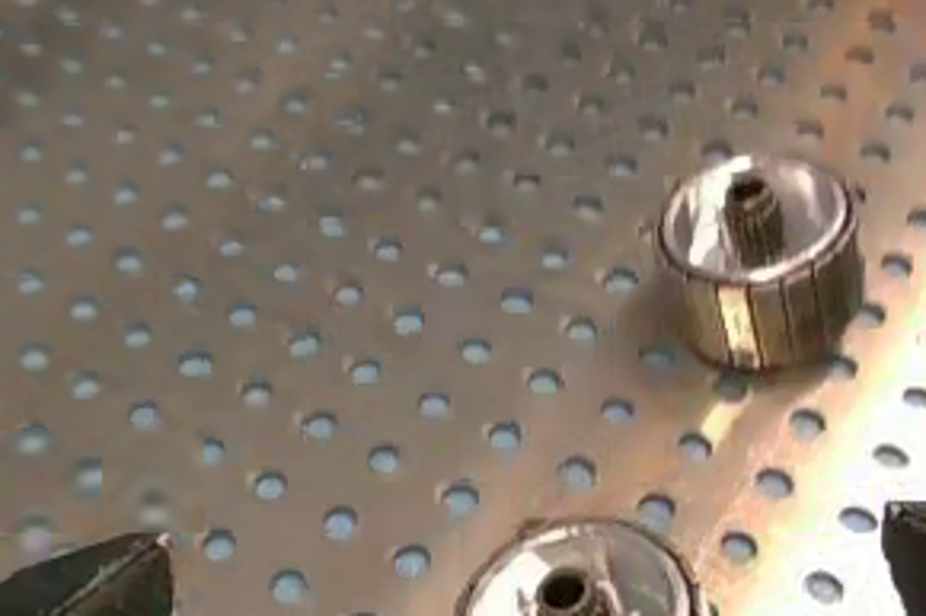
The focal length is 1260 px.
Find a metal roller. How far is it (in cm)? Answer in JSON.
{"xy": [761, 260], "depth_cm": 22.8}
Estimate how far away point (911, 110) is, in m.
0.280
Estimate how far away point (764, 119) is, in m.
0.281
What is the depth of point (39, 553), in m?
0.226
